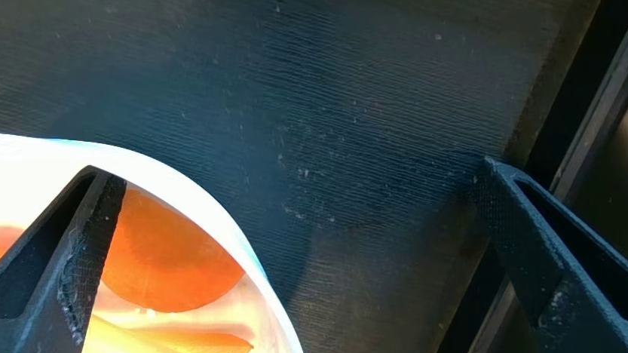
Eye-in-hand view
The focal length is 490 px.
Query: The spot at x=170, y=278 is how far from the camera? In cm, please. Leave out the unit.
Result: 9.8
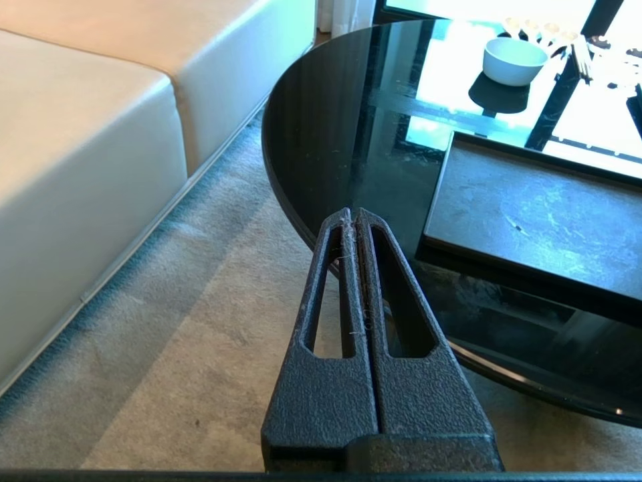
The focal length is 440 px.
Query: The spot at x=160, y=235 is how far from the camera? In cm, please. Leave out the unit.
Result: 112.0
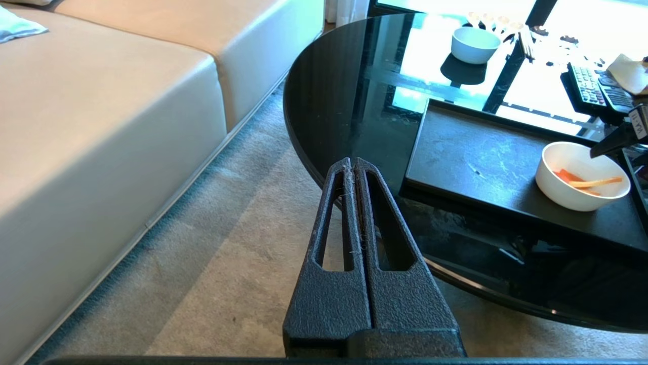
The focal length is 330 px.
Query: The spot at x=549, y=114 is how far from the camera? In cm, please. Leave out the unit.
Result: 69.2
